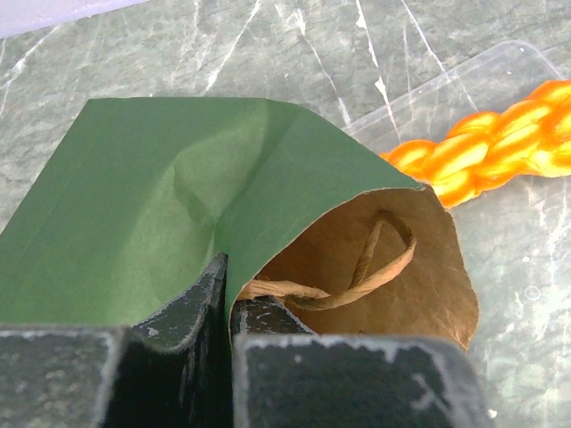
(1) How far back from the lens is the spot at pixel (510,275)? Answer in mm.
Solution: 321 mm
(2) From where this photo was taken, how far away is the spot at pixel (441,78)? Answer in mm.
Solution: 367 mm
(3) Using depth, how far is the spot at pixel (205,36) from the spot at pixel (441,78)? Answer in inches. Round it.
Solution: 9 in
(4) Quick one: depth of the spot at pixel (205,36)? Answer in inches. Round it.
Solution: 16 in
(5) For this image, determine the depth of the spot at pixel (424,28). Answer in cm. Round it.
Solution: 38 cm
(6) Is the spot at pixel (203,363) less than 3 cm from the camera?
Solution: no
